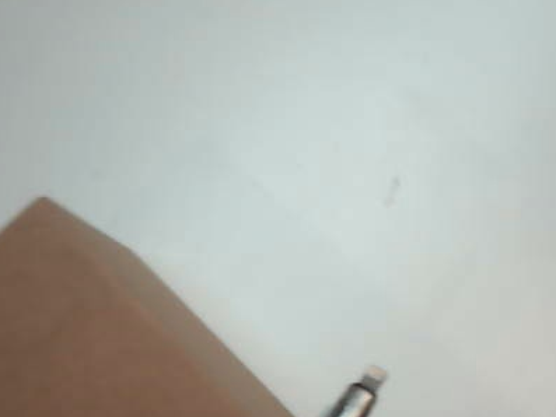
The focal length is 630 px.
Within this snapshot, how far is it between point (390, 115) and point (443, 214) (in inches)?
2.16

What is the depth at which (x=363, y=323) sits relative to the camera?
0.253 m

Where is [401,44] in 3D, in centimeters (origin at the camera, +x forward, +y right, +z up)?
(30.2, 5.9, 7.8)

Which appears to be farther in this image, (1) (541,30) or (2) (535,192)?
(1) (541,30)

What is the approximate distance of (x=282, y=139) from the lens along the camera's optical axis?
29.6cm

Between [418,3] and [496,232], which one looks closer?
[496,232]

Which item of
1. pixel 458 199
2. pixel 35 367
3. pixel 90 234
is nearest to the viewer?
pixel 35 367

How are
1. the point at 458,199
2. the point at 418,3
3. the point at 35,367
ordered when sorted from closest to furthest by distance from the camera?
the point at 35,367
the point at 458,199
the point at 418,3

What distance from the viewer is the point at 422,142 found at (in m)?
0.278

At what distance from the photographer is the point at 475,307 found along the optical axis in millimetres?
244

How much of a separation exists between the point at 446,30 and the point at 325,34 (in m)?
0.058

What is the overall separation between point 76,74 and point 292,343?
180mm

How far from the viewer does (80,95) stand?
331 mm

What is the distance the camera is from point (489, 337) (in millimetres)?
238

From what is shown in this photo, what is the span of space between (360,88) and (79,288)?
0.155 meters

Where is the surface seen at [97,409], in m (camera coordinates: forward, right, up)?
(0.197, -0.054, -0.060)

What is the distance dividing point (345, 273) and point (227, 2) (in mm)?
160

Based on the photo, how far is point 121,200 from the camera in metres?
0.302

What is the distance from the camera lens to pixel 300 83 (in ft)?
1.002

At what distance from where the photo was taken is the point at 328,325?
256 mm

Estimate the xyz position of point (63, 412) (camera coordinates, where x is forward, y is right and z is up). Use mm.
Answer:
(199, -64, -61)

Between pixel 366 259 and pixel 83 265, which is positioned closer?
pixel 83 265

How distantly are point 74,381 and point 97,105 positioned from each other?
6.45 inches
